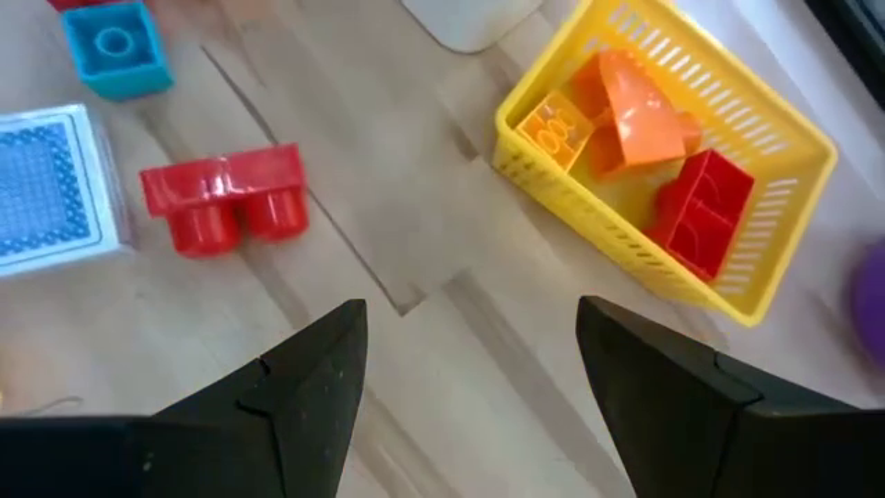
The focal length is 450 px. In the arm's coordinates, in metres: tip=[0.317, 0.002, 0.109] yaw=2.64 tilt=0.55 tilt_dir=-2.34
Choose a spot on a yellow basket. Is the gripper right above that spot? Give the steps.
Yellow basket: at (629, 256)
Spot straight below the gripper: (423, 322)
Error right in the image ≈ 0.103 m
Error up in the image ≈ 0.033 m
Image right, in the arm's axes = (cos(yaw), sin(yaw)) = (cos(2.64), sin(2.64)) = (-0.877, 0.481)
Image up, in the arm's axes = (-sin(yaw), cos(yaw)) = (-0.481, -0.877)
Move = error right × image right + error up × image up = 0.103 × (-0.877, 0.481) + 0.033 × (-0.481, -0.877) = (-0.106, 0.021) m
New position = tip + move = (0.317, 0.002) + (-0.106, 0.021) = (0.211, 0.023) m
Distance to move = √((-0.106)² + 0.021²) = 0.108 m
Lined up (within 0.02 m)? 0.108 ≥ 0.02, so no
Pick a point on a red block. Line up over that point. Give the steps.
Red block: at (704, 208)
Spot straight below the gripper: (423, 322)
Error right in the image ≈ 0.134 m
Error up in the image ≈ 0.055 m
Image right, in the arm's axes = (cos(yaw), sin(yaw)) = (cos(2.64), sin(2.64)) = (-0.877, 0.481)
Image up, in the arm's axes = (-sin(yaw), cos(yaw)) = (-0.481, -0.877)
Move = error right × image right + error up × image up = 0.134 × (-0.877, 0.481) + 0.055 × (-0.481, -0.877) = (-0.144, 0.016) m
New position = tip + move = (0.317, 0.002) + (-0.144, 0.016) = (0.173, 0.018) m
Distance to move = √((-0.144)² + 0.016²) = 0.145 m
Lined up before moving (within 0.02 m)? 0.145 ≥ 0.02, so no
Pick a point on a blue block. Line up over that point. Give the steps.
Blue block: at (118, 50)
Spot straight below the gripper: (423, 322)
Error right in the image ≈ -0.141 m
Error up in the image ≈ 0.119 m
Image right, in the arm's axes = (cos(yaw), sin(yaw)) = (cos(2.64), sin(2.64)) = (-0.877, 0.481)
Image up, in the arm's axes = (-sin(yaw), cos(yaw)) = (-0.481, -0.877)
Move = error right × image right + error up × image up = -0.141 × (-0.877, 0.481) + 0.119 × (-0.481, -0.877) = (0.066, -0.172) m
New position = tip + move = (0.317, 0.002) + (0.066, -0.172) = (0.383, -0.170) m
Distance to move = √(0.066² + (-0.172)²) = 0.184 m
Lined up before moving (within 0.02 m)? 0.184 ≥ 0.02, so no
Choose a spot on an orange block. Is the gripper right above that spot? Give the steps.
Orange block: at (555, 134)
Spot straight below the gripper: (423, 322)
Error right in the image ≈ 0.064 m
Error up in the image ≈ 0.094 m
Image right, in the arm's axes = (cos(yaw), sin(yaw)) = (cos(2.64), sin(2.64)) = (-0.877, 0.481)
Image up, in the arm's axes = (-sin(yaw), cos(yaw)) = (-0.481, -0.877)
Move = error right × image right + error up × image up = 0.064 × (-0.877, 0.481) + 0.094 × (-0.481, -0.877) = (-0.101, -0.052) m
New position = tip + move = (0.317, 0.002) + (-0.101, -0.052) = (0.216, -0.050) m
Distance to move = √((-0.101)² + (-0.052)²) = 0.114 m
Lined up (within 0.02 m)? 0.114 ≥ 0.02, so no
